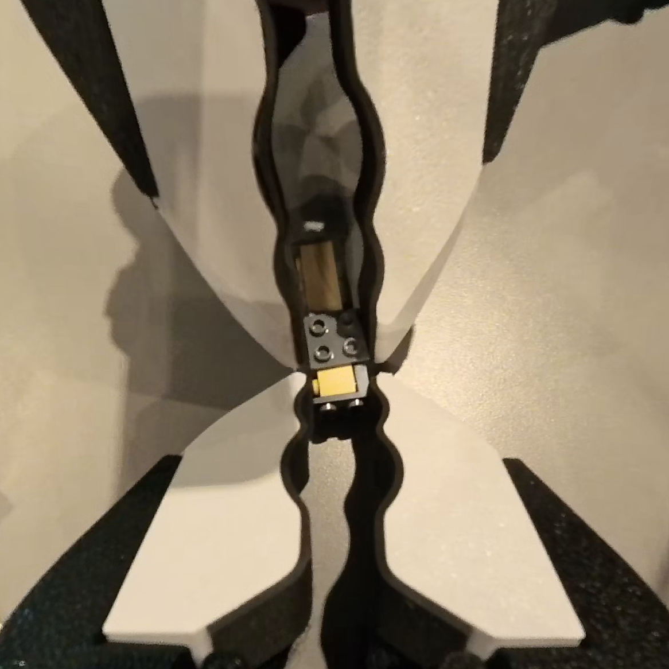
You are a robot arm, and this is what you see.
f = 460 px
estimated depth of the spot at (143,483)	8.4 cm
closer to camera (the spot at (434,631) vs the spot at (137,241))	the spot at (434,631)
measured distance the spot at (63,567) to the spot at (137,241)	12.6 cm
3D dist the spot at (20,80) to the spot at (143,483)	19.3 cm
